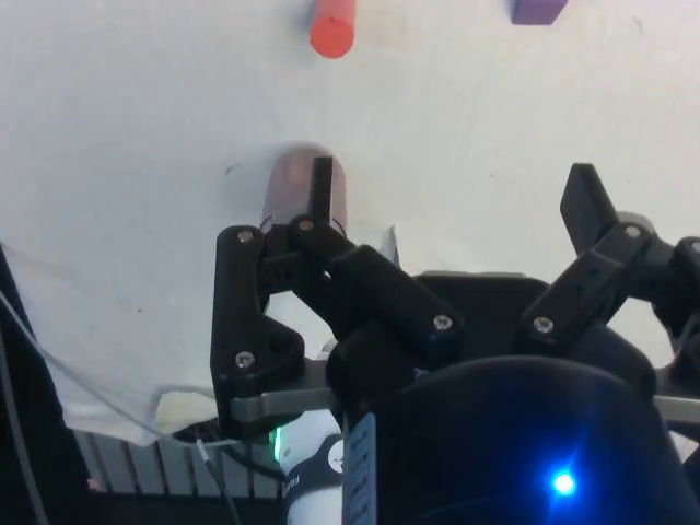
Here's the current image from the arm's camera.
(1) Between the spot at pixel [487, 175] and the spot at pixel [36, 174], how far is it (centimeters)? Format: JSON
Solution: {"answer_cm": 39.8}
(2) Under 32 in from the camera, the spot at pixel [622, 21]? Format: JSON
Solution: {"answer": true}
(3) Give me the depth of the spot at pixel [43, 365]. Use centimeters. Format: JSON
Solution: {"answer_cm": 77.5}
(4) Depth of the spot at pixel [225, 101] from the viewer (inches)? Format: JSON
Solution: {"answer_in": 21.4}
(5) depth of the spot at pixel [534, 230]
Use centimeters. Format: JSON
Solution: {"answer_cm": 62.7}
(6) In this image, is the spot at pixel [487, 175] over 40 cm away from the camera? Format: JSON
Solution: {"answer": true}
